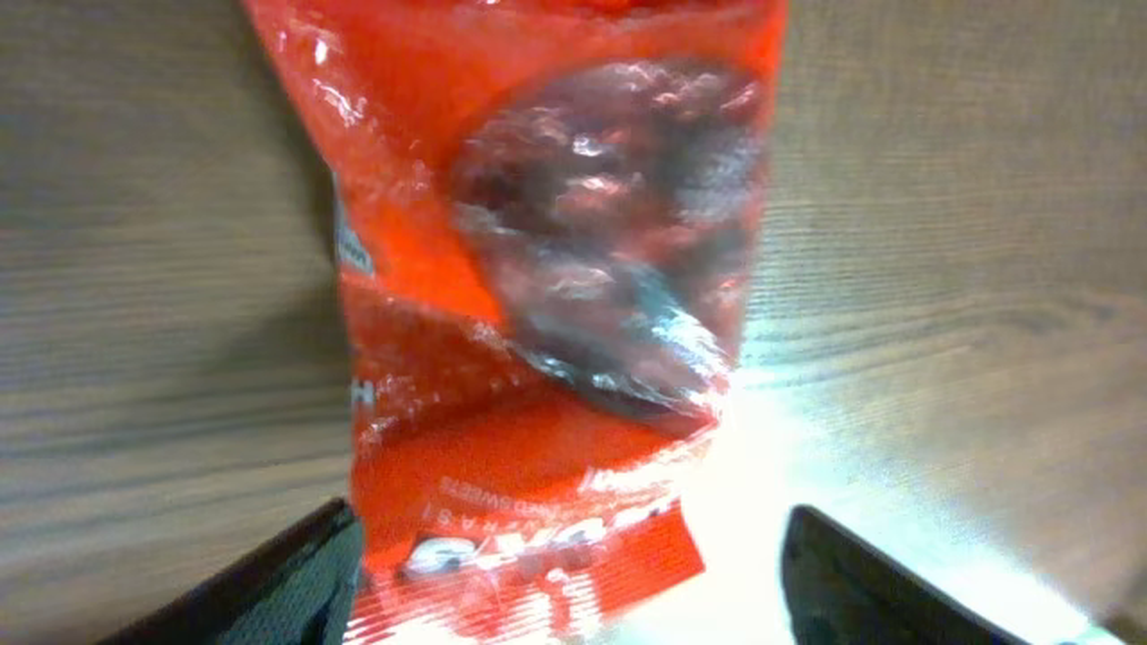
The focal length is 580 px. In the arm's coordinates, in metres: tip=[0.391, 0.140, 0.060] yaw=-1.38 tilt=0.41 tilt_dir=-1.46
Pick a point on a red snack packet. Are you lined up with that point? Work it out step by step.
Red snack packet: pixel (534, 128)
Going straight down, the gripper lands at: (486, 386)
Gap right in the picture ≈ 0.017 m
Gap up in the picture ≈ 0.055 m
Picture right, in the arm's axes = (cos(yaw), sin(yaw)) = (cos(-1.38), sin(-1.38)) = (0.190, -0.982)
Picture up, in the arm's axes = (-sin(yaw), cos(yaw)) = (0.982, 0.190)
Move = gap right · picture right + gap up · picture up = 0.017 · (0.190, -0.982) + 0.055 · (0.982, 0.190) = (0.057, -0.006) m
Target = tip + move = (0.391, 0.140) + (0.057, -0.006) = (0.448, 0.134) m
Distance to move = √(0.057² + (-0.006)²) = 0.057 m
Lined up (within 0.02 m)? 0.057 ≥ 0.02, so no
